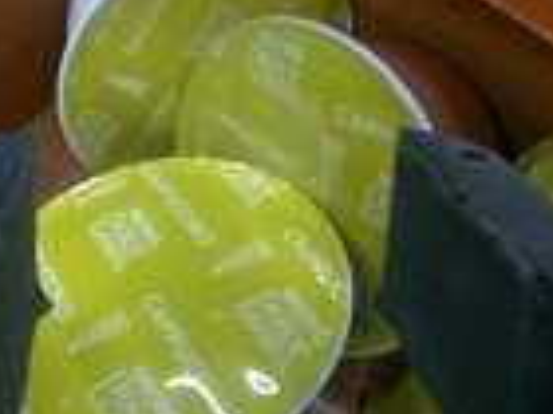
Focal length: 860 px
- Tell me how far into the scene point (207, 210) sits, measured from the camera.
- About 12.3 cm.
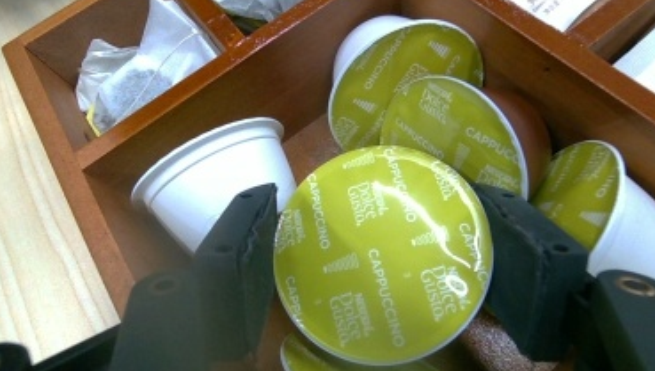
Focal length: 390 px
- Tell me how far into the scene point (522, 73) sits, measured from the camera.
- About 11.1 cm.
